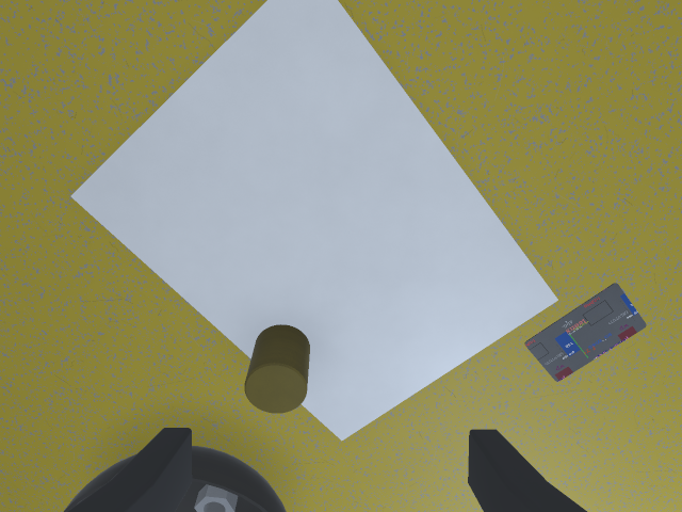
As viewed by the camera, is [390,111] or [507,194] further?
[507,194]

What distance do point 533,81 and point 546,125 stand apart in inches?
1.22

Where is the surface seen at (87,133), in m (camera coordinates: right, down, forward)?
(-0.171, -0.082, 0.316)

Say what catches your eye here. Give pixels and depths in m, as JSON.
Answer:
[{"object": "card", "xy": [586, 333], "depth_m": 0.386}, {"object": "nut", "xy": [215, 496], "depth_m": 0.425}, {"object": "cylinder", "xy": [278, 369], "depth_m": 0.329}]

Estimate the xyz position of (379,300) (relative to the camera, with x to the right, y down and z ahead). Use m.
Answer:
(0.031, 0.035, 0.369)

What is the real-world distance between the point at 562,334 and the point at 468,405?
0.101 meters

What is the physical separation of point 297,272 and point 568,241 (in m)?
0.206

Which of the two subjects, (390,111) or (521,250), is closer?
(390,111)

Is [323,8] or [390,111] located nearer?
[323,8]

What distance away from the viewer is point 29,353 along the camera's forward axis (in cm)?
38.4

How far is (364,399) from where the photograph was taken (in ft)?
1.336

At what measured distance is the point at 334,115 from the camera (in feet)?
1.025

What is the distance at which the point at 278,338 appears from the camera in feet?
1.167

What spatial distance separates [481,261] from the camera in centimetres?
35.7

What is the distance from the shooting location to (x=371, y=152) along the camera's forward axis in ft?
1.058

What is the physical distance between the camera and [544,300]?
37.1 cm

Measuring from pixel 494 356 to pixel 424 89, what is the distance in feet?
0.740

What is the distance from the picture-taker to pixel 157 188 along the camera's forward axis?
0.330 metres
